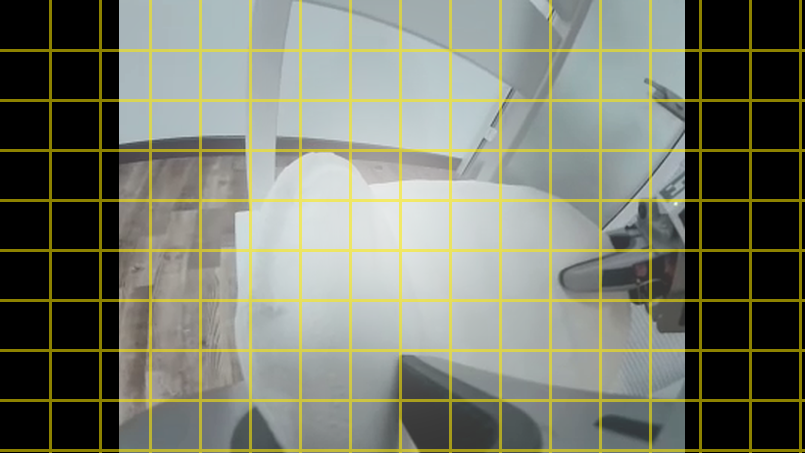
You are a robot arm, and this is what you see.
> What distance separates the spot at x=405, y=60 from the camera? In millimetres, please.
1015 millimetres
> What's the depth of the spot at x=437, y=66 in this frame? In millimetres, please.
1098 millimetres
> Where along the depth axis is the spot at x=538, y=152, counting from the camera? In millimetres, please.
1226 millimetres
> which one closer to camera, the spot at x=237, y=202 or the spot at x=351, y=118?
the spot at x=237, y=202
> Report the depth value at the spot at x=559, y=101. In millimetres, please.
1073 millimetres
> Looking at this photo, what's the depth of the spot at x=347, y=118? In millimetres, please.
1125 millimetres
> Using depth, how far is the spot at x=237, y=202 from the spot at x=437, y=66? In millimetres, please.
1178 millimetres
